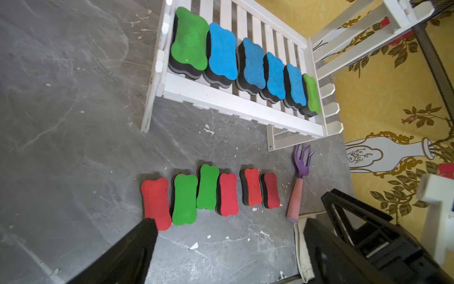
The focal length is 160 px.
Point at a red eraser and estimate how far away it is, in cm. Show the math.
Pixel: (153, 188)
Endpoints: (144, 205), (168, 203)
Apparent span = sqrt((168 - 144)^2 + (205 - 203)^2) = 24 px
True span: about 3.3 cm
Distance = focal length * true span / apparent span = 160 * 3.3 / 24 = 22.0 cm
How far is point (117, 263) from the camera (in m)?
0.07
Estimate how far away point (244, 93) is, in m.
0.22
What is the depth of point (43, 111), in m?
0.21
